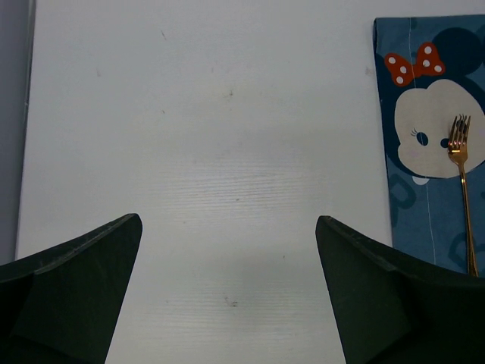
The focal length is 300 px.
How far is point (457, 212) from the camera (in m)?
0.367
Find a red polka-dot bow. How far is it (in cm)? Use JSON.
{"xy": [428, 64], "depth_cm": 39.7}
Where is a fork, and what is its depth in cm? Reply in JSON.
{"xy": [458, 134], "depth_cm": 38.1}
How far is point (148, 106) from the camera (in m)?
0.408
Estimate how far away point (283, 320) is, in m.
0.362
